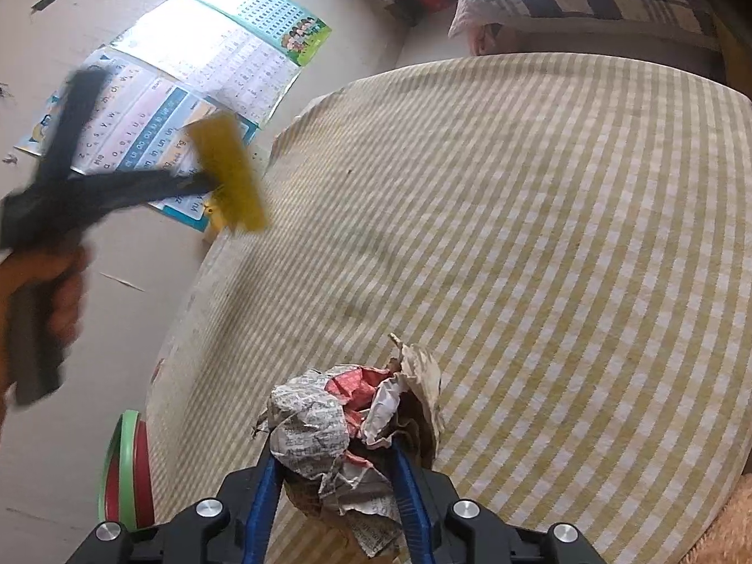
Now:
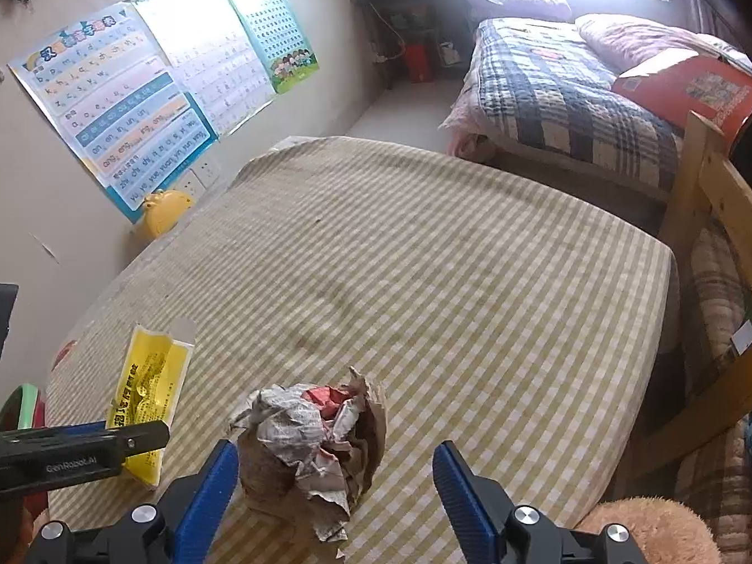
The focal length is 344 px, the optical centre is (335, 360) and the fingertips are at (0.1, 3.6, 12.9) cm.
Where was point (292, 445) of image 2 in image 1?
[309, 456]
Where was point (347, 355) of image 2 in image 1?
[397, 316]
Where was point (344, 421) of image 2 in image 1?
[380, 411]
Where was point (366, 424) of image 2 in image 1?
[415, 405]
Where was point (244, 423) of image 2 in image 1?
[264, 427]
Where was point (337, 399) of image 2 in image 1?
[374, 381]
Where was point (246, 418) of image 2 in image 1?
[265, 422]
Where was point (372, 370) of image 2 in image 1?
[427, 328]
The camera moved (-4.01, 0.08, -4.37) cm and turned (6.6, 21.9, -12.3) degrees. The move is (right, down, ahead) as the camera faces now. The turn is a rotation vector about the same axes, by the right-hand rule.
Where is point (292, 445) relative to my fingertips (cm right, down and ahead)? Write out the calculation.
Match in image 1: (309, 456)
Lens distortion: small
With the camera's turn undone = (309, 456) rotated by (-6.6, -21.9, 12.3) degrees = (133, 491)
Shift in x = 133 - 292 = -159 px
Pixels from centre = 133 - 335 = -202 px
Depth = (focal length * move right - pixels from centre * move ahead) / shift = (344 * (-4.01) - (-202) * (-4.37)) / (-159) = (-1379.44 - 882.74) / (-159) = -2262.18 / (-159) = 14.2 cm
Right of the camera = (x - centre x) * depth / focal length = (292 - 335) * 14.2 / 344 = -1.8 cm
Down from the camera = (y - centre y) * depth / focal length = (445 - 360) * 14.2 / 344 = 3.5 cm
From the fingertips = (right, down, depth) - fingertips = (-1.8, 3.5, 14.2) - (0.1, 3.6, 12.9) = (-1.9, -0.1, 1.3) cm
Would closing now pinch that exact spot? maybe
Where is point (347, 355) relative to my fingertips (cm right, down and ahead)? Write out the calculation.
Match in image 1: (397, 316)
Lens distortion: small
With the camera's turn undone = (397, 316) rotated by (-6.6, -21.9, 12.3) degrees = (268, 356)
Shift in x = 268 - 347 = -79 px
Pixels from centre = 268 - 335 = -67 px
Depth = (focal length * move right - pixels from centre * move ahead) / shift = (344 * (-4.01) - (-67) * (-4.37)) / (-79) = (-1379.44 - 292.79) / (-79) = -1672.23 / (-79) = 21.2 cm
Right of the camera = (x - centre x) * depth / focal length = (347 - 335) * 21.2 / 344 = 0.7 cm
Down from the camera = (y - centre y) * depth / focal length = (355 - 360) * 21.2 / 344 = -0.3 cm
From the fingertips = (right, down, depth) - fingertips = (0.7, -0.3, 21.2) - (0.1, 3.6, 12.9) = (0.6, -3.9, 8.3) cm
Would closing now pinch that exact spot? no
